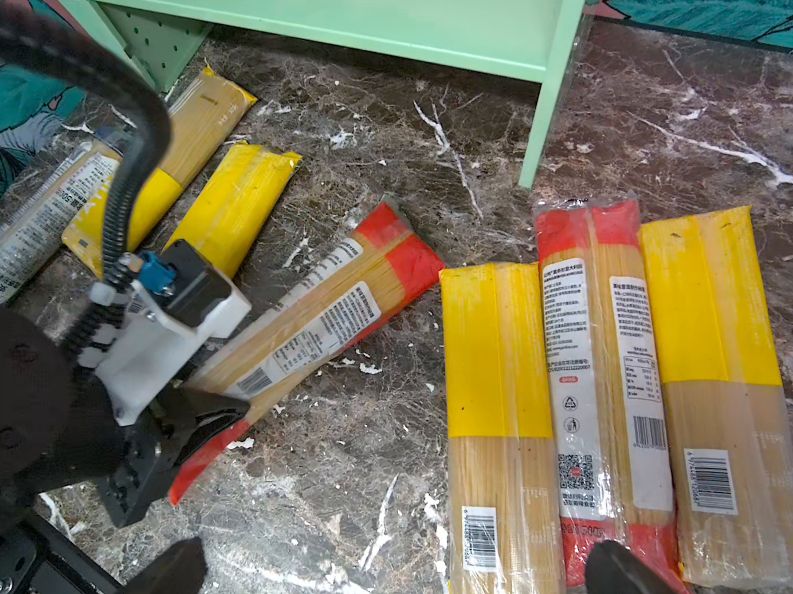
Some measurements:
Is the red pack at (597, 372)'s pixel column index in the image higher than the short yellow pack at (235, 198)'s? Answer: yes
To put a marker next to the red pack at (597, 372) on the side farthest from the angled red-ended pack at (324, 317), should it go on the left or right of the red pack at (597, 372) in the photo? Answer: right
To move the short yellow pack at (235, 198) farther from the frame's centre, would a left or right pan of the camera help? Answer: right
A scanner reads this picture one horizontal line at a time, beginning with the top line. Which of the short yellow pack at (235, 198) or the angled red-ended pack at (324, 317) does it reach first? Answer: the short yellow pack
